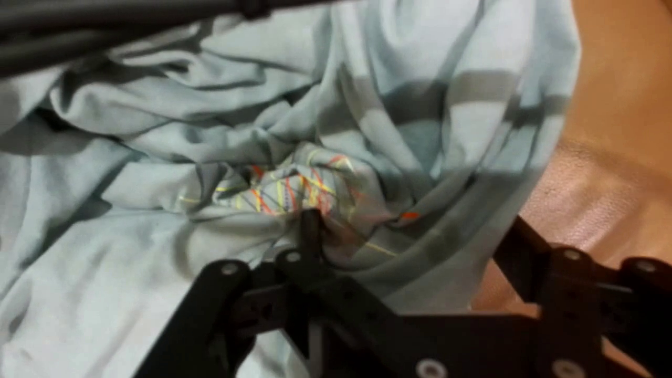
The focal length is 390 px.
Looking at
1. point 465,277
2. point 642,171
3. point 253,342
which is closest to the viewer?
point 253,342

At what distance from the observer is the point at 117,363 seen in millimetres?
160

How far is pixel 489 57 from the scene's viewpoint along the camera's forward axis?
5.21 inches

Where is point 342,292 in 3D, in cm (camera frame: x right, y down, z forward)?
(0.1, 2.5, 9.4)

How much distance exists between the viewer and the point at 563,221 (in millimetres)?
219

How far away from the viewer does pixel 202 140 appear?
0.151 meters

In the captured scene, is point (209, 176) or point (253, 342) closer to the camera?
point (253, 342)

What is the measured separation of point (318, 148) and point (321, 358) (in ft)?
0.258

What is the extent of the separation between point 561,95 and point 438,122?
44 mm

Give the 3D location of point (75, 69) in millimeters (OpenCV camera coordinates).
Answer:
(-89, -41, 130)

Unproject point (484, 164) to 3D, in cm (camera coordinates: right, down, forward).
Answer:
(5.6, -1.0, 14.8)

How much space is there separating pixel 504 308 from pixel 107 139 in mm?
230

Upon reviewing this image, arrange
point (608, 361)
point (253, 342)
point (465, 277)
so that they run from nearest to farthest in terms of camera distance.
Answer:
1. point (608, 361)
2. point (253, 342)
3. point (465, 277)

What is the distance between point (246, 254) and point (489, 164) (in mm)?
103

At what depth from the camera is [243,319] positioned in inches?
4.33

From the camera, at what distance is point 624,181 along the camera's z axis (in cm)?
21.7

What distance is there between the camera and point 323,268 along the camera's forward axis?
11.3cm

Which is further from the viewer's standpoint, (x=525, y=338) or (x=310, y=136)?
(x=310, y=136)

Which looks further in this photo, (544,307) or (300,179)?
(300,179)

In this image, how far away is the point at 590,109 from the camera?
0.202 metres

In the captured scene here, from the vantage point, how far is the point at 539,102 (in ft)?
0.473

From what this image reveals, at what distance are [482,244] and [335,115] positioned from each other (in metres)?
0.075
